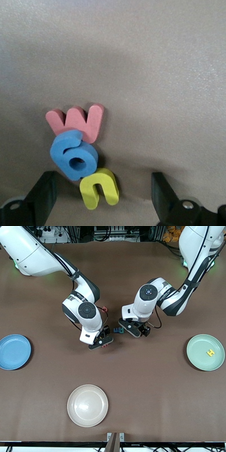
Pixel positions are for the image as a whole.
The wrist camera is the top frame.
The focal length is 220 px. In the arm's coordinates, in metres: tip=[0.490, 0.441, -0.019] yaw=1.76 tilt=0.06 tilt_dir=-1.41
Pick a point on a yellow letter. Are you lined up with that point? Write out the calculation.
Yellow letter: pixel (98, 176)
Going straight down, the gripper lands at: (104, 178)
Error right in the picture ≈ 0.000 m
Error up in the picture ≈ 0.011 m
Picture right, in the arm's axes = (cos(yaw), sin(yaw)) = (cos(1.76), sin(1.76)) = (-0.188, 0.982)
Picture up, in the arm's axes = (-sin(yaw), cos(yaw)) = (-0.982, -0.188)
Move = error right × picture right + error up × picture up = 0.000 × (-0.188, 0.982) + 0.011 × (-0.982, -0.188) = (-0.011, -0.002) m
New position = tip + move = (0.490, 0.441) + (-0.011, -0.002) = (0.479, 0.439) m
Distance to move = √((-0.011)² + (-0.002)²) = 0.011 m
Lined up (within 0.02 m)? 0.011 < 0.02, so yes
